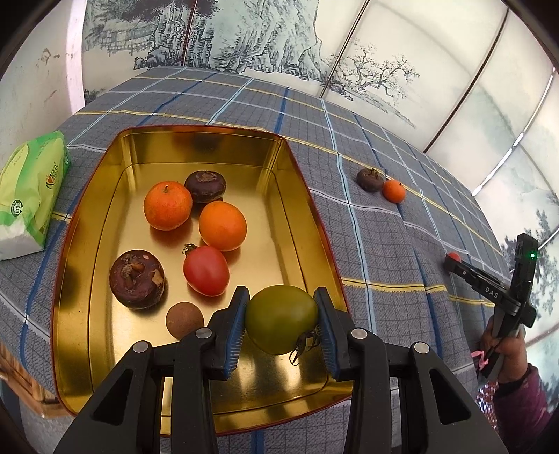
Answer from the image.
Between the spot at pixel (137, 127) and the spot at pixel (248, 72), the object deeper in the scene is the spot at pixel (248, 72).
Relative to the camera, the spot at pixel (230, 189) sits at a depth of 21.1 centimetres.
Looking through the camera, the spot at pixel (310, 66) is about 53.1 centimetres away.
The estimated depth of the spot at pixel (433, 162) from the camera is 59.7 centimetres.
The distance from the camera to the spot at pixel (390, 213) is 26.6 centimetres.
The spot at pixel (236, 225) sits 15.4 centimetres from the camera.
